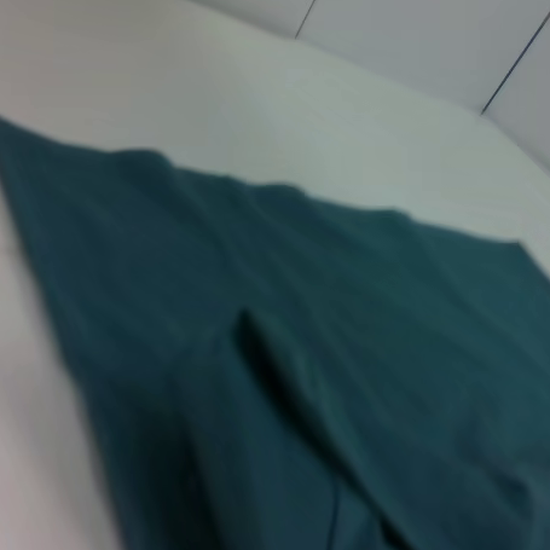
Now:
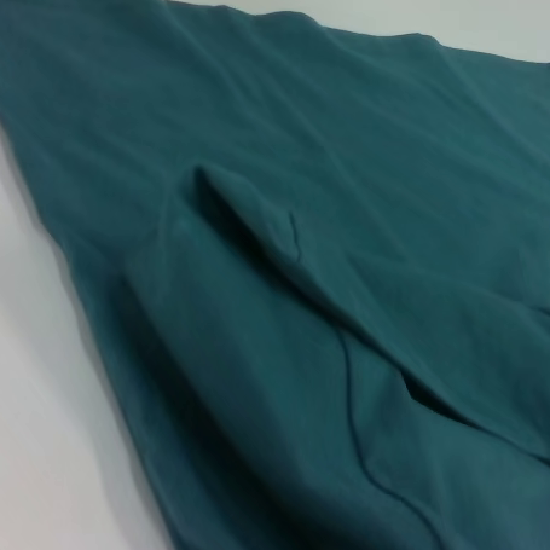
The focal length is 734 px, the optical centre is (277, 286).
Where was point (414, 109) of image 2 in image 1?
[389, 277]
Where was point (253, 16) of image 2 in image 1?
[252, 186]
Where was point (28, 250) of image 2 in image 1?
[49, 386]
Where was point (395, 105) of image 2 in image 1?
[374, 273]
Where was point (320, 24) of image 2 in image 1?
[311, 196]
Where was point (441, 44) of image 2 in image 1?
[415, 219]
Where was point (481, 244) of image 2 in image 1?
[447, 406]
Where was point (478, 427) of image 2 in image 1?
out of view
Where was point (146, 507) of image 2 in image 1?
out of view
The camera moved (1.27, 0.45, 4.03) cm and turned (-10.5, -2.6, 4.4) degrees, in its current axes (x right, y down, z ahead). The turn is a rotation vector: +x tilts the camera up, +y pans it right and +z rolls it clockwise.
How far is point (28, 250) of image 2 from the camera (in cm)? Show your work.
Match in image 1: (49, 386)
Lens distortion: small
Corrected for the turn = (49, 386) rotated by (10.5, 2.6, -4.4) degrees = (90, 266)
Shift in x = 90 - 28 = 62 px
Pixels from centre = 90 - 277 = -187 px
Depth = (focal length * move right - pixels from centre * move ahead) / shift = (734 * 1.27 - (-187) * 4.03) / 62 = (932.18 - (-753.61)) / 62 = 1685.79 / 62 = 27.2 cm
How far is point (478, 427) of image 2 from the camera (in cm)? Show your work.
Match in image 1: out of view, so can't triangulate
Estimated depth: about 29.5 cm
